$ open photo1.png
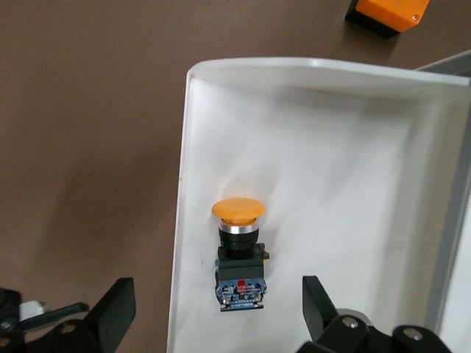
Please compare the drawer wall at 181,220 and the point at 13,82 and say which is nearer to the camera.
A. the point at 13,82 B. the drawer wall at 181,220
B
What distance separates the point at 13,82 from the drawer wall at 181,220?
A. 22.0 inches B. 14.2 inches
B
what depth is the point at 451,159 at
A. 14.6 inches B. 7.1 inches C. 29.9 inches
B
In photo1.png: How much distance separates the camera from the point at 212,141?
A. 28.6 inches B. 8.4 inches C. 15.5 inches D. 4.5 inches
B
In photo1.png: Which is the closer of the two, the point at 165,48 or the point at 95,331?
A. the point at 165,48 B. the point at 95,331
B
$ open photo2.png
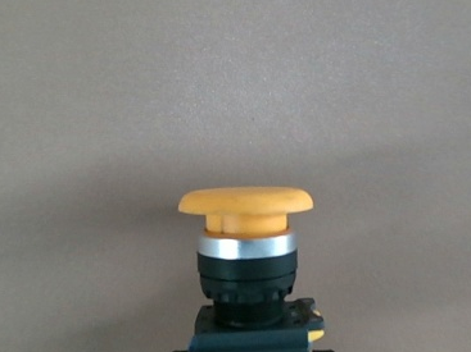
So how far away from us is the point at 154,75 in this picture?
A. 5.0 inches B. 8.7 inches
B
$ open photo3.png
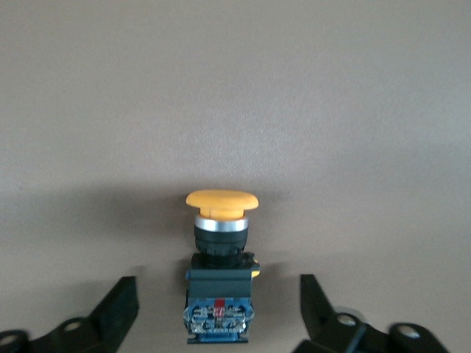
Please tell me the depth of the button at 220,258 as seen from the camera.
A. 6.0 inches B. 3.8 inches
A
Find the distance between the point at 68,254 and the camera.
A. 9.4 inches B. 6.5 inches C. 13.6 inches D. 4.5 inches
B
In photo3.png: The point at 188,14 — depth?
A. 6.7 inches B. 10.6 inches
A
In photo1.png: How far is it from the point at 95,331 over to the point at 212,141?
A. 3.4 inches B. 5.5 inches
B
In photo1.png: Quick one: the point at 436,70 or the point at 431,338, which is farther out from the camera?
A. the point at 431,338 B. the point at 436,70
B
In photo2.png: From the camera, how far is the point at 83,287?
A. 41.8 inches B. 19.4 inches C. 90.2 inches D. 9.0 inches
D
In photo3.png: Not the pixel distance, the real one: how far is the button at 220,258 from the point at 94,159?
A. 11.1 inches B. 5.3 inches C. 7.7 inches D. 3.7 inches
D
